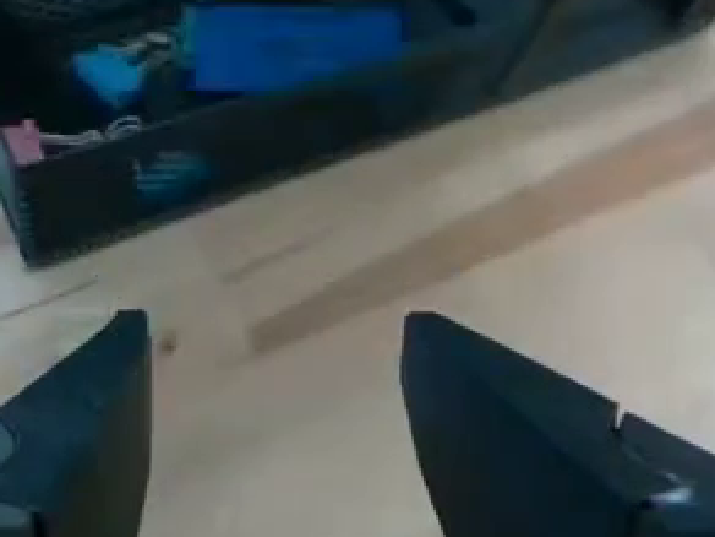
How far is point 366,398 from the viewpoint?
0.167 meters

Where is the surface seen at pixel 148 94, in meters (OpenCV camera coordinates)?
(-0.050, -0.041, 0.182)

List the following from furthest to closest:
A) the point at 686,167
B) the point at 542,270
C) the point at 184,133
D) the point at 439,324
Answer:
the point at 686,167 → the point at 542,270 → the point at 184,133 → the point at 439,324

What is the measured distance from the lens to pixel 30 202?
14.1cm

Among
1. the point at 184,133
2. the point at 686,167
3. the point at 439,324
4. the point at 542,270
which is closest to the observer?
the point at 439,324

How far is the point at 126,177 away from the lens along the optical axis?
0.151m

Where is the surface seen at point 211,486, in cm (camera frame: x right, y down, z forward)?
(-2.8, 4.1, 15.1)

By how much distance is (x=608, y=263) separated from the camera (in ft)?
0.649

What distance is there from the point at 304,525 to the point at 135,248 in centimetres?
6.6

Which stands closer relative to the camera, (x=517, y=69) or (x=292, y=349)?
(x=292, y=349)

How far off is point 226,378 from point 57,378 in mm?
82

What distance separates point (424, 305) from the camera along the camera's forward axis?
0.180m

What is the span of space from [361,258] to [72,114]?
7.5 centimetres

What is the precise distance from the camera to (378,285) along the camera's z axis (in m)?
0.179

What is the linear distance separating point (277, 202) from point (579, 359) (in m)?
0.074

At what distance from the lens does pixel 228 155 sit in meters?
0.165

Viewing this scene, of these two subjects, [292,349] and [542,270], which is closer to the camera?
[292,349]

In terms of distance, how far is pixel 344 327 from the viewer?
0.172m

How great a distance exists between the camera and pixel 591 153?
0.212m

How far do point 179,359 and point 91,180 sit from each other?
4.1 cm

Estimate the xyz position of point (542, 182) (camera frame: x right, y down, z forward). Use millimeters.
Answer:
(44, -21, 204)

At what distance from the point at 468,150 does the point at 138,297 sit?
0.090 metres
